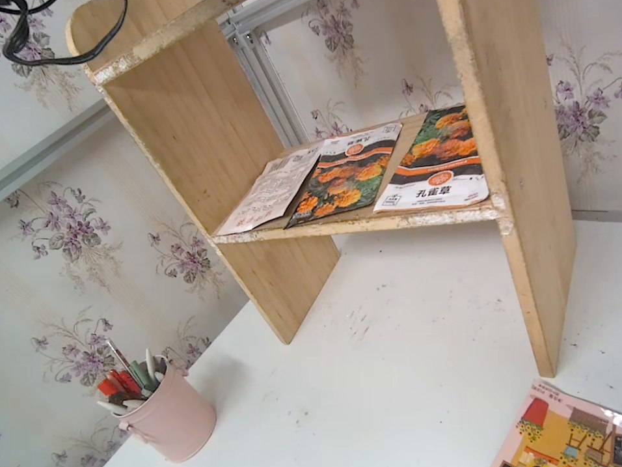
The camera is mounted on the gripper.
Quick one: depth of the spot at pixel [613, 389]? About 40.6 cm.
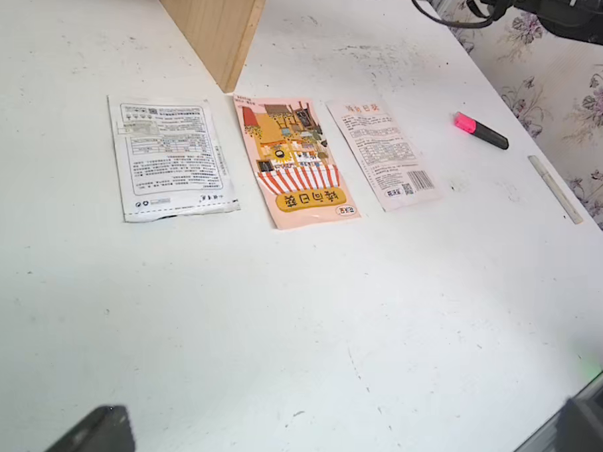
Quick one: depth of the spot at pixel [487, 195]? About 63.7 cm.
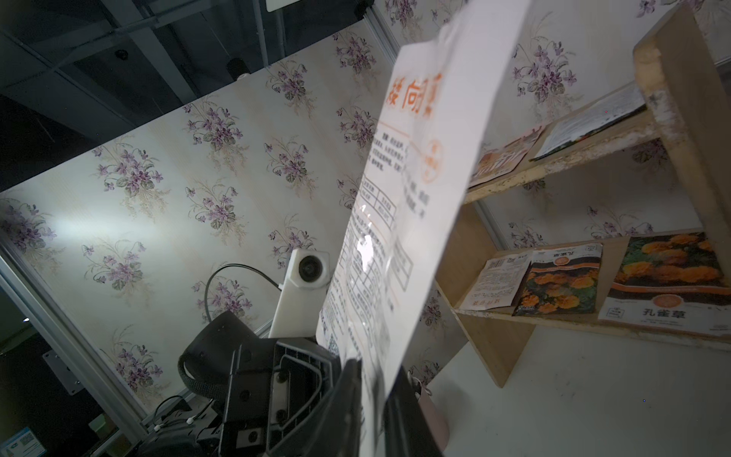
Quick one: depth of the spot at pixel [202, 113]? About 64.0 cm.
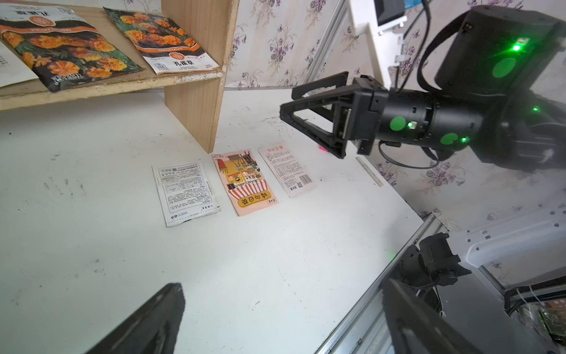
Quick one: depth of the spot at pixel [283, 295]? About 40.7 cm.
